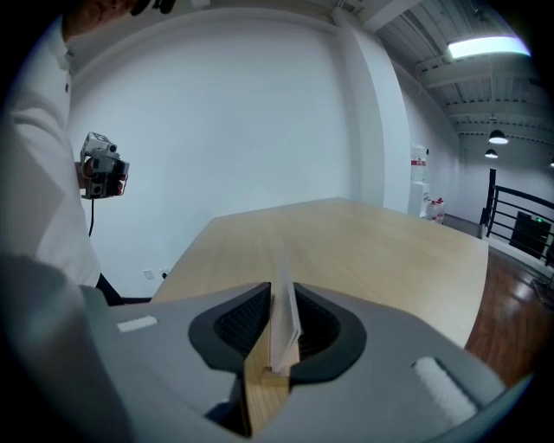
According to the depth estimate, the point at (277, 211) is 784 millimeters from the camera.
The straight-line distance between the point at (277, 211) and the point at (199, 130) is 745 millimeters.
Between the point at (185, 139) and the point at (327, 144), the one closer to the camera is the point at (185, 139).
